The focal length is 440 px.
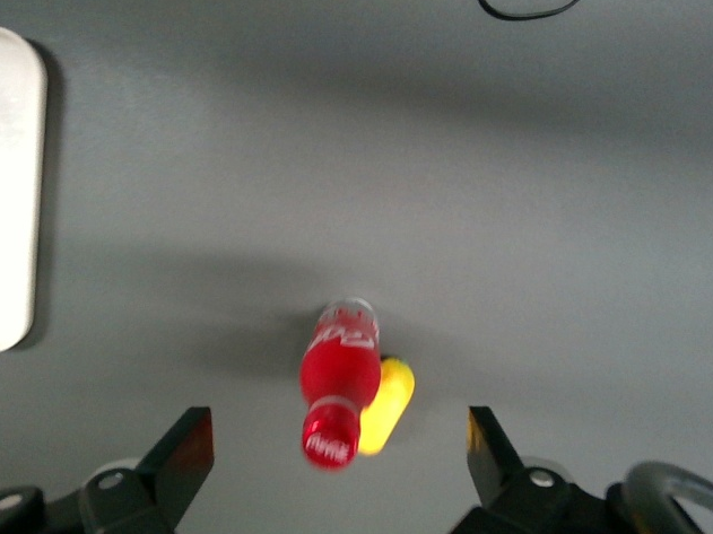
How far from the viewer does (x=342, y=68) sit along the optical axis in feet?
1.114

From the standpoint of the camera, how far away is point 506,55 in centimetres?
33.7

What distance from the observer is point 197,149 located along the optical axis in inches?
13.79

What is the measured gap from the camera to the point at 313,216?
35.7 centimetres

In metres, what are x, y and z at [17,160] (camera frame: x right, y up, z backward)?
(-0.273, 0.086, -0.351)

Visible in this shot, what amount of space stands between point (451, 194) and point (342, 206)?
89 millimetres

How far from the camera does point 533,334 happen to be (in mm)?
372

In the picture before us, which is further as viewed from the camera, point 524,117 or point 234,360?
point 234,360

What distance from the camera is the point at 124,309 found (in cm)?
37.2

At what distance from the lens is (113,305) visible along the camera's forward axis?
1.219 ft

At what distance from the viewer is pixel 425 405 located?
383 millimetres

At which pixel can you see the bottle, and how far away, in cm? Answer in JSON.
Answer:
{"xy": [340, 395], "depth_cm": 22.1}

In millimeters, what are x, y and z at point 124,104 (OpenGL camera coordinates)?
(-184, 130, -345)

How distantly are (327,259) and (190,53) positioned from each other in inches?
7.62

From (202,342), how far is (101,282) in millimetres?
99

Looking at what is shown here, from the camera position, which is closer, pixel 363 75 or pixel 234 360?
pixel 363 75

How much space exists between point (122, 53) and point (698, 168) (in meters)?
0.471
